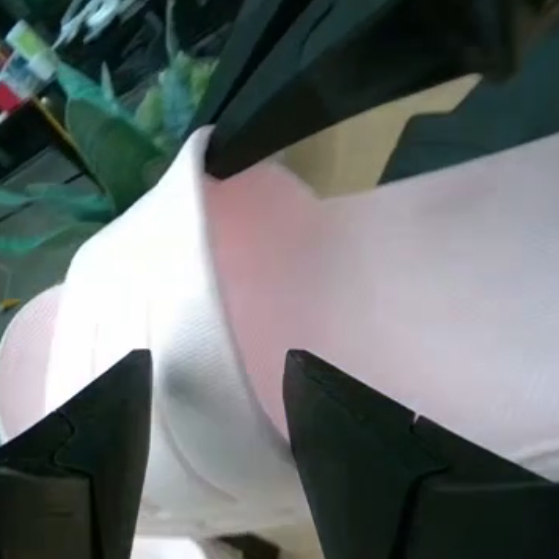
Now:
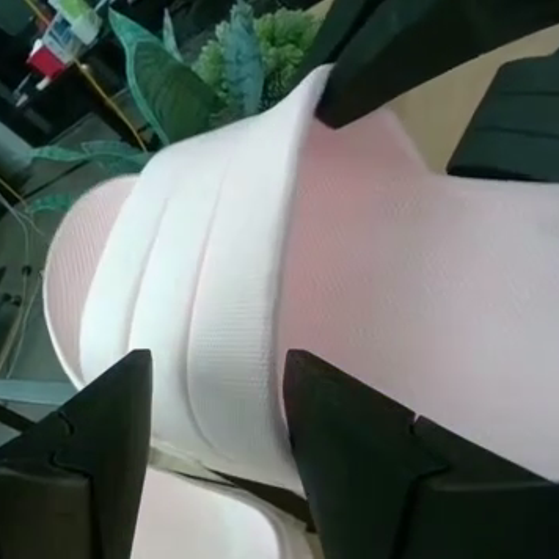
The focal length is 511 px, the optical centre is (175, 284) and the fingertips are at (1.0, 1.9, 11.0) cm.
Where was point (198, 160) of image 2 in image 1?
[124, 222]
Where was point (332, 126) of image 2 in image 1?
[219, 177]
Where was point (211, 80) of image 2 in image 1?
[150, 127]
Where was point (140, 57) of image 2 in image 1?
[74, 112]
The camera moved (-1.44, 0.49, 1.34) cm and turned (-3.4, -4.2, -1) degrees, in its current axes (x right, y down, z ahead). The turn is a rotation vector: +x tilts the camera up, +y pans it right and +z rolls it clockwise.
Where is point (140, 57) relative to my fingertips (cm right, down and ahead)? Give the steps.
Same point in image 1: (74, 112)
Lens distortion: small
Corrected for the turn = (74, 112) rotated by (3.4, 4.2, 1) degrees = (114, 78)
Shift in x = 114 - 140 = -26 px
Pixels from centre = 114 - 175 = -61 px
Depth = (focal length × move right - pixels from centre × move ahead) / shift = (511 × (-1.44) - (-61) × 1.34) / (-26) = (-735.84 - (-81.74)) / (-26) = -654.1 / (-26) = 25.2 cm
Right of the camera = (x - centre x) × depth / focal length = (140 - 175) × 25.2 / 511 = -1.7 cm
Down from the camera = (y - centre y) × depth / focal length = (57 - 284) × 25.2 / 511 = -11.2 cm
Offset = (right, down, depth) - fingertips = (-1.7, -11.2, 25.2) - (1.0, 1.9, 11.0) = (-2.7, -13.1, 14.2) cm
Between the fingers? no
